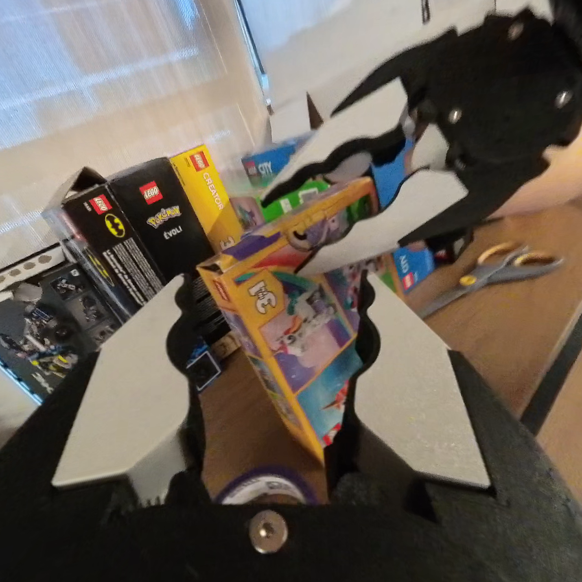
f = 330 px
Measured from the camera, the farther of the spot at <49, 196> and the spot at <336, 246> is the spot at <49, 196>.
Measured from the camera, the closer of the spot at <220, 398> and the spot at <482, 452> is the spot at <482, 452>.
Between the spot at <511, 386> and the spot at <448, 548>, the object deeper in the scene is the spot at <511, 386>.
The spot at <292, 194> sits 36.7 cm from the camera.
